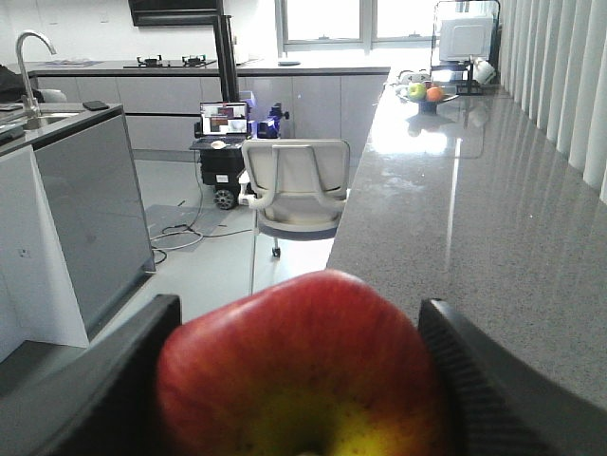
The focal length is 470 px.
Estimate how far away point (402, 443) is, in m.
0.089
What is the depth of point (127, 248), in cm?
236.7
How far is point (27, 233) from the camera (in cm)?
185.5
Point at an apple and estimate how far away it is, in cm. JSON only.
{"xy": [308, 366], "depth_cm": 9.0}
